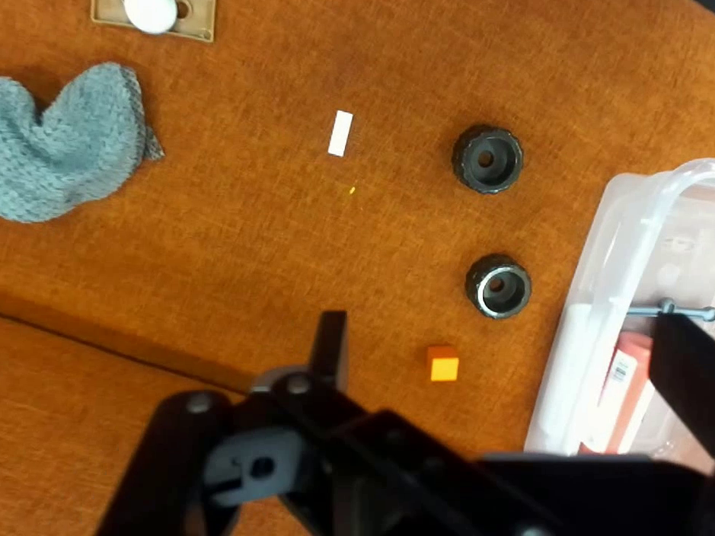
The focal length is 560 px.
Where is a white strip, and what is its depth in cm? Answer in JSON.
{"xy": [343, 118], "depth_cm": 49.0}
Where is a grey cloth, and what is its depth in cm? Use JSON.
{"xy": [24, 161], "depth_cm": 39.3}
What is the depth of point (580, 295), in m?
0.555
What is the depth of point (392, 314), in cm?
55.4
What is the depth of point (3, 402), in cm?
40.2
